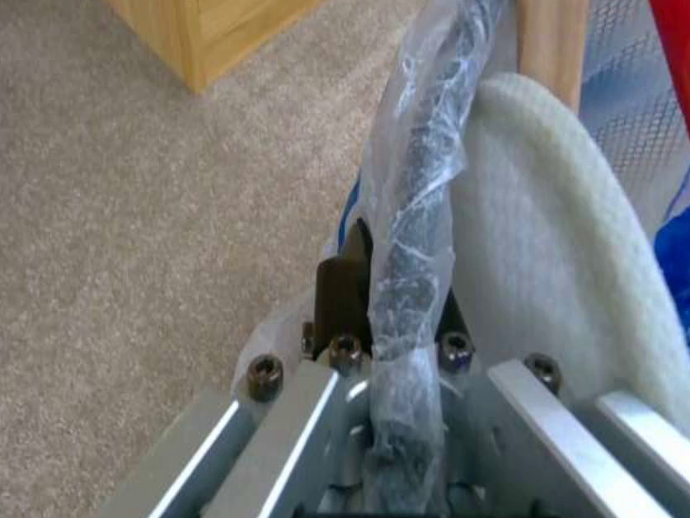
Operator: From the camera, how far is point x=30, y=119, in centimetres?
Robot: 41.3 cm.
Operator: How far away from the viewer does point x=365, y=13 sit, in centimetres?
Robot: 59.1 cm.
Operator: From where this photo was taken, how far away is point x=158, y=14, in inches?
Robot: 17.1 in.
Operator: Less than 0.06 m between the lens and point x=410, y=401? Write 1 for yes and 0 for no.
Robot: 0
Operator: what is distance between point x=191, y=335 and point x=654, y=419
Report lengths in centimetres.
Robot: 33.5 cm.
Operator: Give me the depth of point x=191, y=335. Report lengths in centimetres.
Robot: 35.1 cm.
